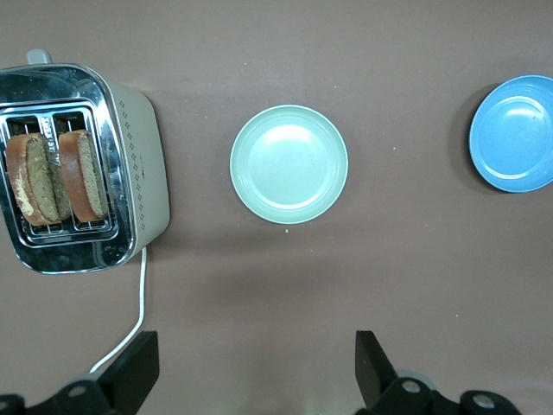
From the pale green plate at (289,164), is the gripper toward the left or right edge of the image? Left
Which horizontal direction must the toaster itself travel to be centred in the picture? Right
robot gripper, avoid the toaster: which vertical image direction? Down
